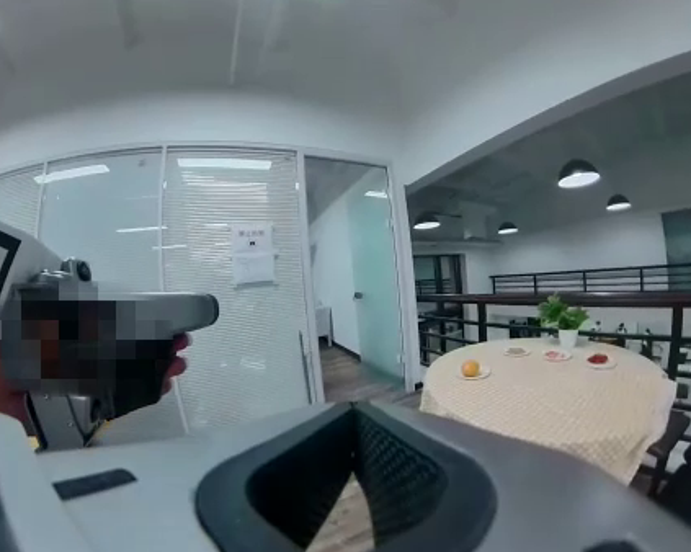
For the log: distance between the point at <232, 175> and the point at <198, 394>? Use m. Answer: Approx. 1.78 metres
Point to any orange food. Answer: <471, 366>
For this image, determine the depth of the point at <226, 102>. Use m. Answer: Approx. 1.90 metres
